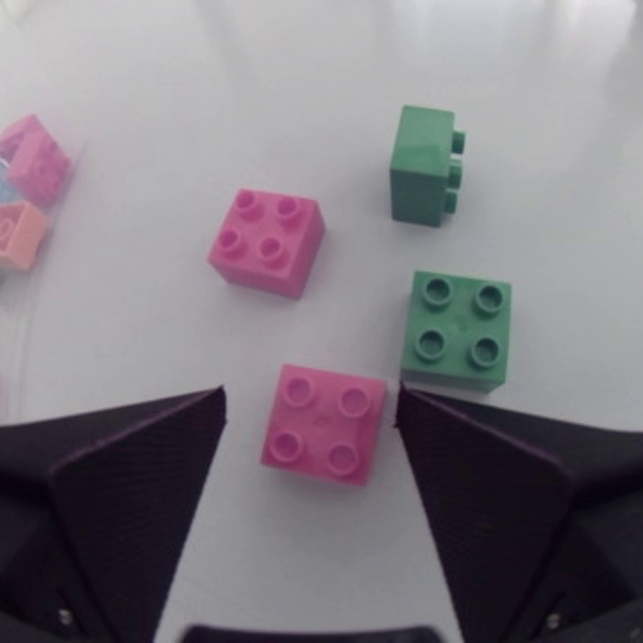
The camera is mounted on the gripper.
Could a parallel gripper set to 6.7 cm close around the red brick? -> Yes
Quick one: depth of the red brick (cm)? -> 11.0
